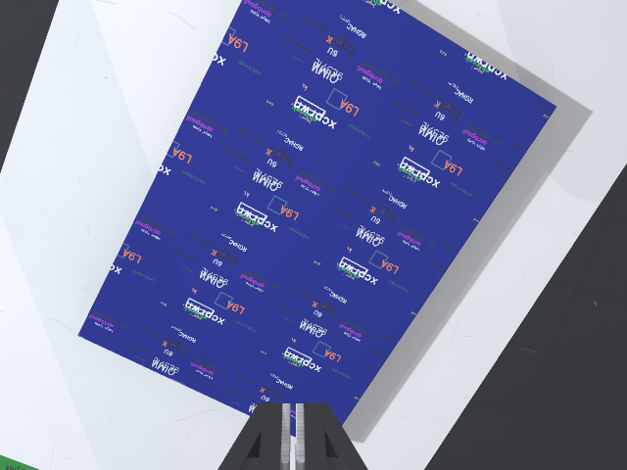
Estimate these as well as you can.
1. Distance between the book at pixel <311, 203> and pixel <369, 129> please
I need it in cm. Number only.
4.9
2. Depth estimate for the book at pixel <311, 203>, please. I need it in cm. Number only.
30.4
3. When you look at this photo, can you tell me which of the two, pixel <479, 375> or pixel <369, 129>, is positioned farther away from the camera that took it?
pixel <479, 375>
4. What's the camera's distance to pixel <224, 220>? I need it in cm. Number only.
30.6
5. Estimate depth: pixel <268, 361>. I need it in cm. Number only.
33.2
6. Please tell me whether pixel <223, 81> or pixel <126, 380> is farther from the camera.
pixel <126, 380>
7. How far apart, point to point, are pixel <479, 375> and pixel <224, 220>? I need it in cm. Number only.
18.6
